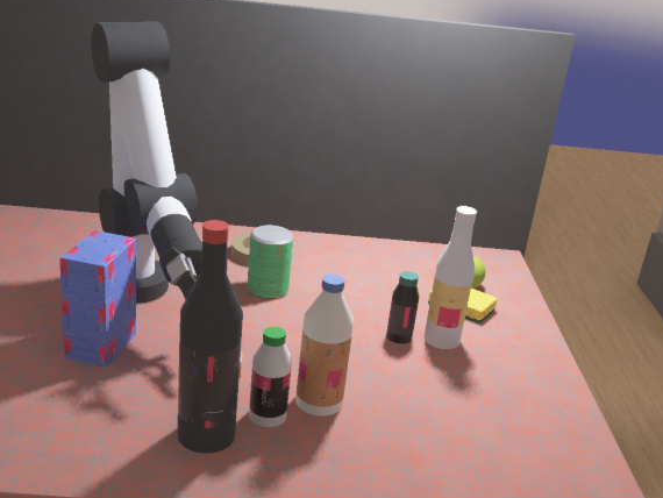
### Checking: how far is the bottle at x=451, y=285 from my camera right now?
About 1300mm.

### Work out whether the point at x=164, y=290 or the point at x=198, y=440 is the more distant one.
The point at x=164, y=290 is the farther one.

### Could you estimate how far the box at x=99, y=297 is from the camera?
Maybe 1153mm.

